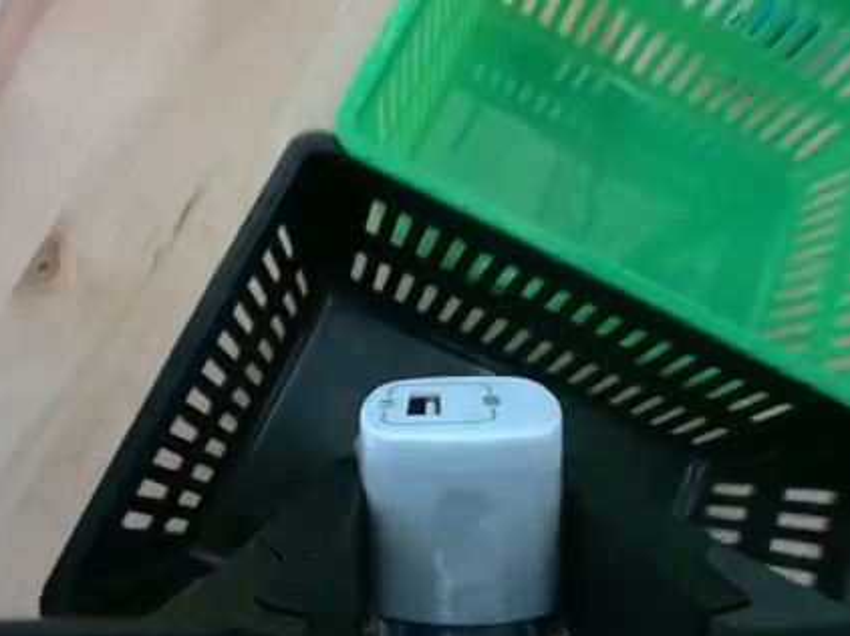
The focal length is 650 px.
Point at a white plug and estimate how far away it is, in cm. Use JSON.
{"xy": [460, 433], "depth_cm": 8.3}
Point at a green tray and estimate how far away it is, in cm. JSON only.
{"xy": [728, 147], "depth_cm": 22.0}
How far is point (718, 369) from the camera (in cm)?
15.4
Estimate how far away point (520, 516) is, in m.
0.083
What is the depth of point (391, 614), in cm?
8.7
